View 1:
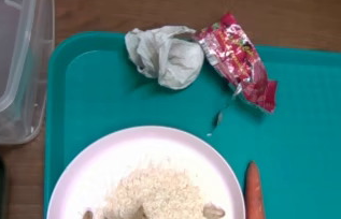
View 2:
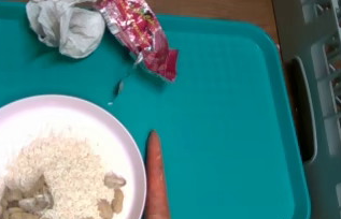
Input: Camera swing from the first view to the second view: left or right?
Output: right
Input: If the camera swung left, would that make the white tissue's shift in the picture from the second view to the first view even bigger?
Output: yes
